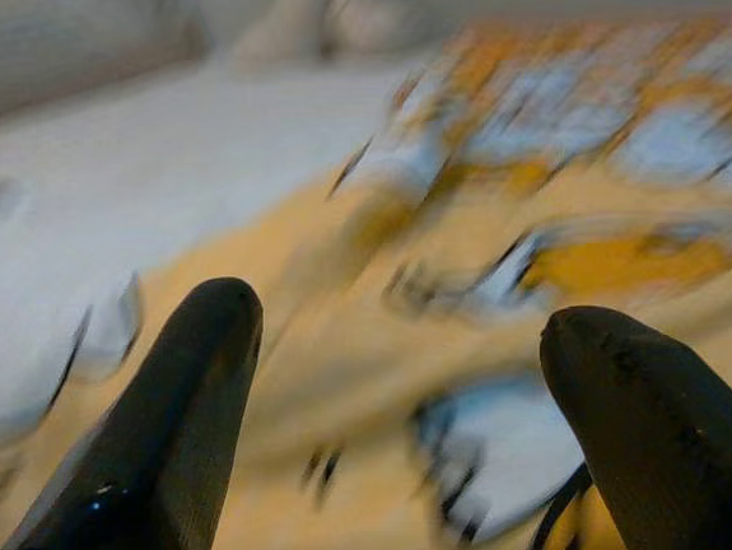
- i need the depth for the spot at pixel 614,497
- 81 mm
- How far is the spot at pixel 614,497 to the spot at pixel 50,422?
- 367 mm
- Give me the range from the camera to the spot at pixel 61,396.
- 353 mm
